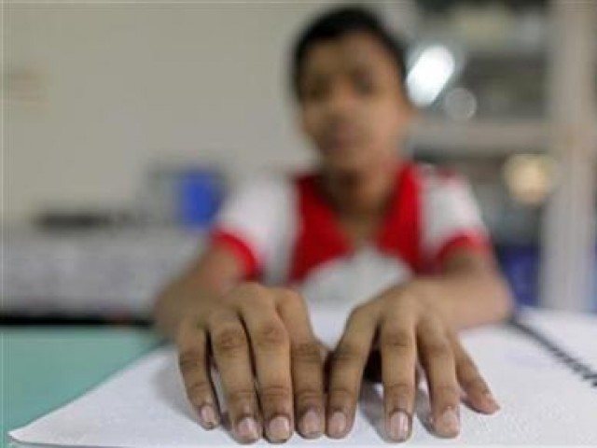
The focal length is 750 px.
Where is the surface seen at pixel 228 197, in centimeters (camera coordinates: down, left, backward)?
(-9, 23, -240)

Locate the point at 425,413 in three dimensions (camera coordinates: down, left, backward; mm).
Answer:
(97, -65, -383)

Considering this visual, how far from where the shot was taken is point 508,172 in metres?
2.61

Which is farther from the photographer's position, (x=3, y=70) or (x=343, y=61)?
(x=3, y=70)

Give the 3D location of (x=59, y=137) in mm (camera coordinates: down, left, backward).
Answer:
(-283, 784, -2445)

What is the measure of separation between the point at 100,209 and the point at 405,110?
160 cm

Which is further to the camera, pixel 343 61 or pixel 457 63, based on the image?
pixel 457 63

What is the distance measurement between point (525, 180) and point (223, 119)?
1.05m

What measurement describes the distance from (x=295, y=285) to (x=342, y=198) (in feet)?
0.45

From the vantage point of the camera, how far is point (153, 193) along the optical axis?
2445 mm

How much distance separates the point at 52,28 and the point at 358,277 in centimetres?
187

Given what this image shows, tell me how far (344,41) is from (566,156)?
1.69 meters

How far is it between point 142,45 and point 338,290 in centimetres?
173

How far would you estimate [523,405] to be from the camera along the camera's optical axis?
0.40 metres

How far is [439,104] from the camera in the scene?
2.60 meters

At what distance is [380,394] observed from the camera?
16.3 inches

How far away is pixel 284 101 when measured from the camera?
2408 mm

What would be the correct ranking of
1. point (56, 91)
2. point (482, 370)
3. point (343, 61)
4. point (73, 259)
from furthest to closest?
point (56, 91)
point (73, 259)
point (343, 61)
point (482, 370)

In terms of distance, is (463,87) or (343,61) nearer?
(343,61)

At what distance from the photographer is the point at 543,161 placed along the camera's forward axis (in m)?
2.50

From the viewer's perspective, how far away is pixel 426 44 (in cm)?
253

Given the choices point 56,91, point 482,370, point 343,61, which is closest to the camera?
point 482,370

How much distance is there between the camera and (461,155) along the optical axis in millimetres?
2578
